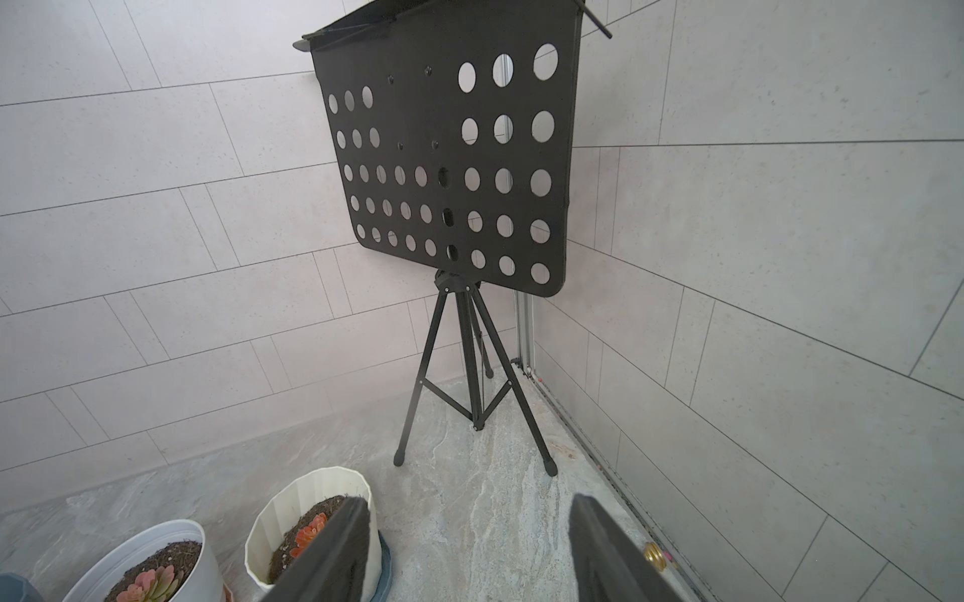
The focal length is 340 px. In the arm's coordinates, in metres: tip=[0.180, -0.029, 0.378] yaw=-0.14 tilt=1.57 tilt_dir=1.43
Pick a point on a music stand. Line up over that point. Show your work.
Music stand: at (433, 73)
Spot straight below the gripper: below the image
Gap right in the image: about -0.018 m
Gap up in the image: about 0.362 m
Image right, in the arm's axes = (cos(yaw), sin(yaw)) = (cos(-0.14), sin(-0.14)) = (0.990, -0.140)
Image up, in the arm's axes = (-sin(yaw), cos(yaw)) = (0.140, 0.990)
Move = gap right * image right + gap up * image up = -0.018 * (0.990, -0.140) + 0.362 * (0.140, 0.990) = (0.033, 0.361) m
New position = tip + move = (0.180, -0.029) + (0.033, 0.361) = (0.213, 0.332) m
Distance to move = sqrt(0.033^2 + 0.361^2) = 0.363 m
Lined up to begin with (within 0.02 m)? 0.363 >= 0.02, so no
